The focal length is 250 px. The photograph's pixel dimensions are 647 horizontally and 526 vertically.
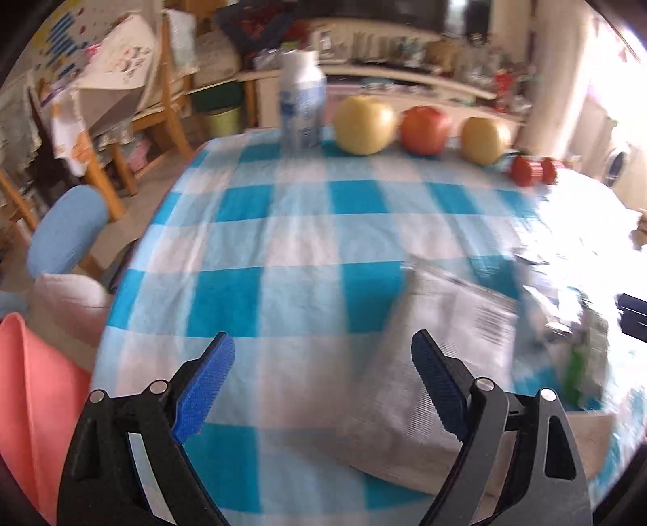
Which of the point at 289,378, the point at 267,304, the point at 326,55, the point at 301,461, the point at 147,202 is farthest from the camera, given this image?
the point at 147,202

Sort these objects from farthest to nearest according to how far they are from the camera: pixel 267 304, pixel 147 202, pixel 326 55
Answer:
pixel 147 202 → pixel 326 55 → pixel 267 304

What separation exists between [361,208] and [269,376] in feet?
0.549

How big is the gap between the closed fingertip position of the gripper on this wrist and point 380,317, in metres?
0.049

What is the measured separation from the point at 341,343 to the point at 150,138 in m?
1.920

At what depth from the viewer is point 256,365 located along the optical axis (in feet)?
0.463

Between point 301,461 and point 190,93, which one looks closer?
point 301,461

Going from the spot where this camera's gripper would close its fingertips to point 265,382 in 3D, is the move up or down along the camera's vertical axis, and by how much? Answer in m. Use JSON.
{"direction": "down", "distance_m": 0.033}

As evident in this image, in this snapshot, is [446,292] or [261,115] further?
[261,115]

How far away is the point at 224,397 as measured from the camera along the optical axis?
0.127 metres

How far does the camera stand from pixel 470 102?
1.070 metres

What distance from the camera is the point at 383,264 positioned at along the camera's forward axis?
0.623ft

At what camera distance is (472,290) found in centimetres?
14.4

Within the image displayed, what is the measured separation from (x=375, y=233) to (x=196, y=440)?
0.206m

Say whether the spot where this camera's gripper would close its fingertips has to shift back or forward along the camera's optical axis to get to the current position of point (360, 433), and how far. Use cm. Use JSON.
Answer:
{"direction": "back", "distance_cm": 1.9}

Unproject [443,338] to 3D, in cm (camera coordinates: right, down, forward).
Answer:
(6.7, 4.0, 12.5)

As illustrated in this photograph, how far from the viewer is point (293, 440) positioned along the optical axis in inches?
4.47

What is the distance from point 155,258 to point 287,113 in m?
0.228

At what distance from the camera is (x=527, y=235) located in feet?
0.710

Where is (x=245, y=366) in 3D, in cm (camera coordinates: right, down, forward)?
(-4.9, 6.1, 14.0)

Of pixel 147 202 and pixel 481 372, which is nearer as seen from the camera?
pixel 481 372

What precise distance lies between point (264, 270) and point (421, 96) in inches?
55.25

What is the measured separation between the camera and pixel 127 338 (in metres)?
0.141

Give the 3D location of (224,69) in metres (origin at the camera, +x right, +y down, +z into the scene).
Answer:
(-0.544, -1.063, 0.938)

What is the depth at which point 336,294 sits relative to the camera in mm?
173

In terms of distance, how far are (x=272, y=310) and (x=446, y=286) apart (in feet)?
0.382

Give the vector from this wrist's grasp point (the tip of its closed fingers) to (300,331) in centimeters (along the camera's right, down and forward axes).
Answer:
(-1.6, 0.6, 2.5)
